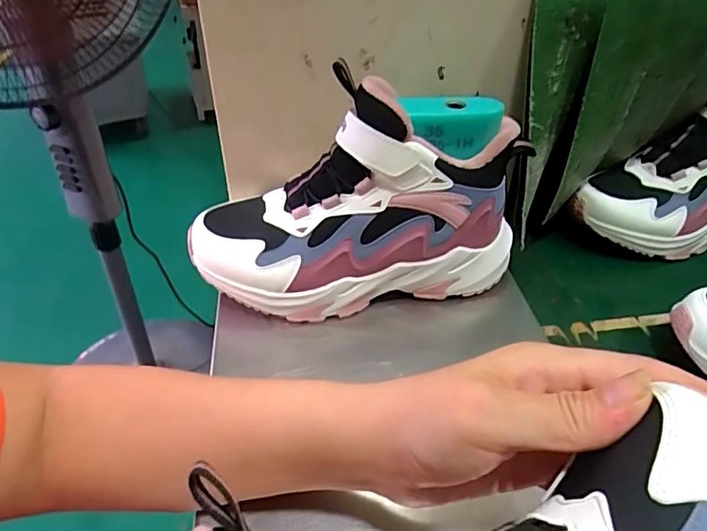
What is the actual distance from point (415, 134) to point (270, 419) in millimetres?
207

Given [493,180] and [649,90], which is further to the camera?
[649,90]

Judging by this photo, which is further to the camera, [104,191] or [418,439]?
[104,191]

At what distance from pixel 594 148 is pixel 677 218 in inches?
4.23

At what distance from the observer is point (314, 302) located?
14.88 inches

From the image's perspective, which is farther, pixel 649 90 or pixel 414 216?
pixel 649 90

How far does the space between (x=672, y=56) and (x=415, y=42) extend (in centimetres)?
20.0

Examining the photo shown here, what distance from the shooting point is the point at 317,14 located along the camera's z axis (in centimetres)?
40.2

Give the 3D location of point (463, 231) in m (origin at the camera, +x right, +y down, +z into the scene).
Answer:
(0.079, -0.024, 0.377)

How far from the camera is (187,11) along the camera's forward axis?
2094 mm

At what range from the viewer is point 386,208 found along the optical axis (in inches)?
14.29

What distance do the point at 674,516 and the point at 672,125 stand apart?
43.8cm

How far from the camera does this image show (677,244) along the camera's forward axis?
0.48 meters

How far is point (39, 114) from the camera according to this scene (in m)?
0.79

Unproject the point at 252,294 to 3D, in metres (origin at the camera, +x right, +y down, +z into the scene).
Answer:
(-0.072, 0.021, 0.374)

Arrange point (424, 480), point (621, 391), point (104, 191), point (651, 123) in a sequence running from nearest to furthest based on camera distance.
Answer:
point (621, 391)
point (424, 480)
point (651, 123)
point (104, 191)

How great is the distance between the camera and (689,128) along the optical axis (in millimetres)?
480

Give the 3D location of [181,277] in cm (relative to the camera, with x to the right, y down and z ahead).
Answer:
(-37.5, 2.6, 114.7)

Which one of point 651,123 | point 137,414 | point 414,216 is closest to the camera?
point 137,414

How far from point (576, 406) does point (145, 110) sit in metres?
2.25

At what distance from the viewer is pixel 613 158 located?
0.49 metres

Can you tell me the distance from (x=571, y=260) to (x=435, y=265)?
0.18 m

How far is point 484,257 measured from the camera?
15.53 inches
